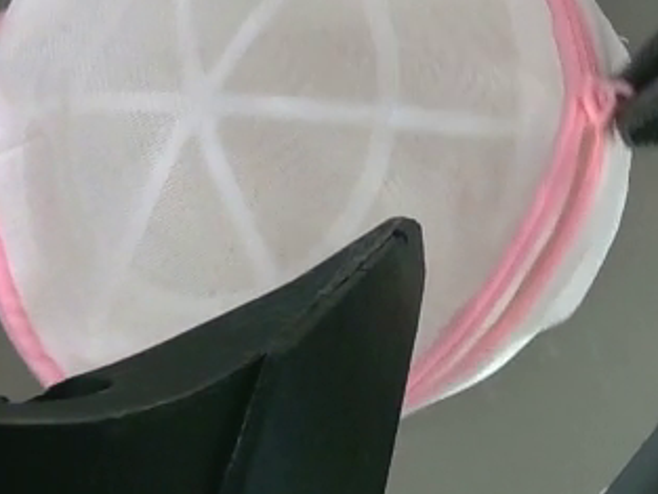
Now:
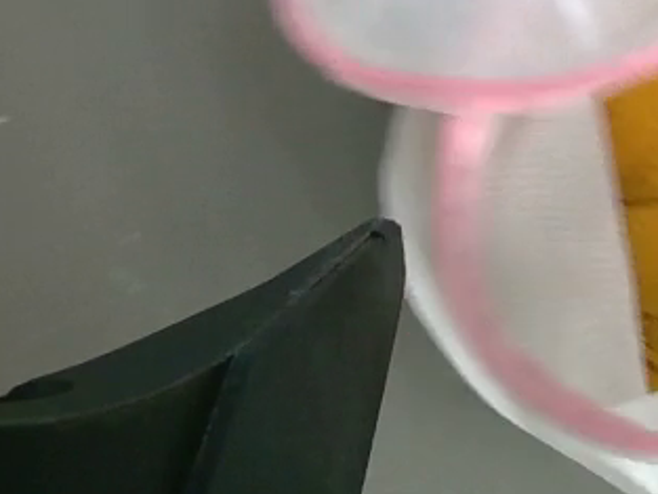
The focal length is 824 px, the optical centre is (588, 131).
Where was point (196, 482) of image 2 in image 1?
on the gripper
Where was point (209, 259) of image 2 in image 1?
hidden
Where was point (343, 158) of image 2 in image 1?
hidden
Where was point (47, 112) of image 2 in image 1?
out of view
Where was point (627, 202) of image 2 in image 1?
hidden
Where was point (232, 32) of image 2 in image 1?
out of view
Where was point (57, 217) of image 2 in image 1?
out of view
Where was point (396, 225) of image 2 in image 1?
on the gripper
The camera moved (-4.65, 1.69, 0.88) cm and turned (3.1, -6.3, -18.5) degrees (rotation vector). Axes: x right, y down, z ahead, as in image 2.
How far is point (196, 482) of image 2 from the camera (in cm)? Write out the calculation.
In image 1: it moves with the camera, so can't triangulate
Estimated depth ≈ 7.5 cm
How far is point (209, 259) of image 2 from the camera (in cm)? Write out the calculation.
In image 1: hidden, so can't triangulate
Estimated depth ≈ 26.1 cm
